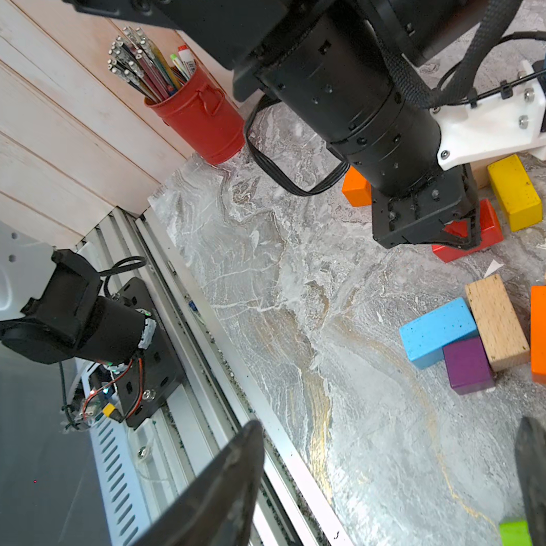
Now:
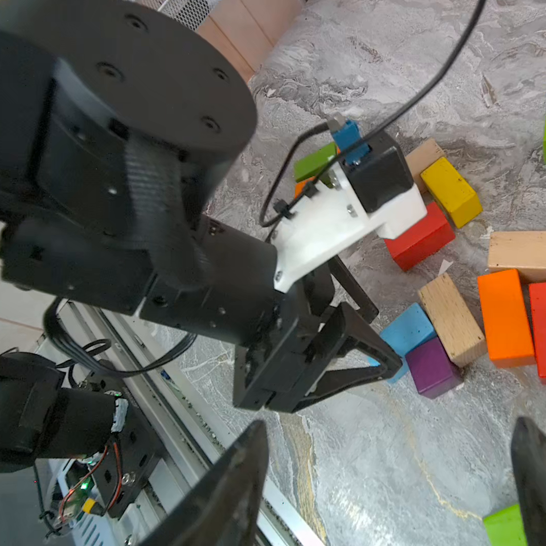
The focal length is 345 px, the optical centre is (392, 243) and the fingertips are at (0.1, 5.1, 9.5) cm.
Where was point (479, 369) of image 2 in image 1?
[513, 377]
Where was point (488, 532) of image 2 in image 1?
[498, 538]
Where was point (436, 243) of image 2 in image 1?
[490, 241]
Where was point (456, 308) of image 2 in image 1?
[504, 312]
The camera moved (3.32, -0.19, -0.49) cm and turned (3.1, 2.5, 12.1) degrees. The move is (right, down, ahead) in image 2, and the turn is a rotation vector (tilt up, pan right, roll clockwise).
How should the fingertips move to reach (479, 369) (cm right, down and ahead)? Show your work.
Same point in image 1: (513, 377)
Lens distortion: small
Corrected for the turn = (513, 377) rotated by (-3.1, -2.5, -12.1) degrees = (526, 369)
Disparity in x = 526 − 479 = 47 px
Pixels from centre = 526 − 392 = 134 px
Depth = (focal length × move right − pixels from centre × move ahead) ÷ disparity = (345 × 3.32 − 134 × (-0.49)) ÷ 47 = (1145.4 − (-65.66)) ÷ 47 = 1211.06 ÷ 47 = 25.8 cm
Right of the camera ≈ 6.5 cm
Down from the camera ≈ 8.8 cm
Offset = (right, down, depth) − fingertips = (6.5, 8.8, 25.8) − (0.1, 5.1, 9.5) = (6.4, 3.7, 16.3) cm
Between the fingers? no
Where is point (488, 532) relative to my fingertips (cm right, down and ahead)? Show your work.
Same point in image 1: (498, 538)
Lens distortion: small
Corrected for the turn = (498, 538) rotated by (-3.1, -2.5, -12.1) degrees = (549, 538)
Disparity in x = 549 − 488 = 61 px
Pixels from centre = 549 − 392 = 157 px
Depth = (focal length × move right − pixels from centre × move ahead) ÷ disparity = (345 × 3.32 − 157 × (-0.49)) ÷ 61 = (1145.4 − (-76.93)) ÷ 61 = 1222.33 ÷ 61 = 20.0 cm
Right of the camera ≈ 5.6 cm
Down from the camera ≈ 15.7 cm
Offset = (right, down, depth) − fingertips = (5.6, 15.7, 20.0) − (0.1, 5.1, 9.5) = (5.5, 10.6, 10.5) cm
Between the fingers? no
